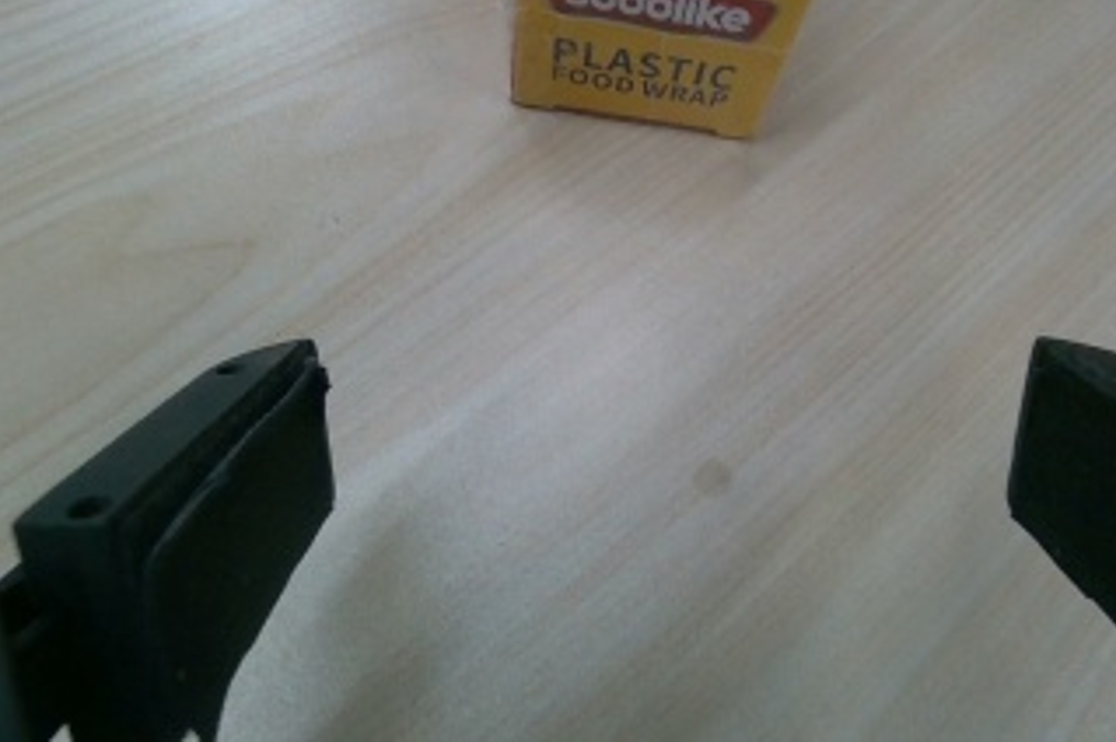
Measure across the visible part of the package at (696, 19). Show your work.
Actual size: about 5.1 cm
Edges: (516, 19), (799, 19)
Size in the image = 799 - 516 = 283 px
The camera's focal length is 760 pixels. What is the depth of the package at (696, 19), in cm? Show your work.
Depth = focal length * actual size / size in the image = 760 * 5.1 / 283 = 13.7 cm
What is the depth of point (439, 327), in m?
0.139
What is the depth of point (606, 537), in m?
0.126
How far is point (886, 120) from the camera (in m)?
0.172
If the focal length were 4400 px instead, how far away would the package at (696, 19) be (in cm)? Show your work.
Depth = focal length * actual size / size in the image = 4400 * 5.1 / 283 = 79.3 cm
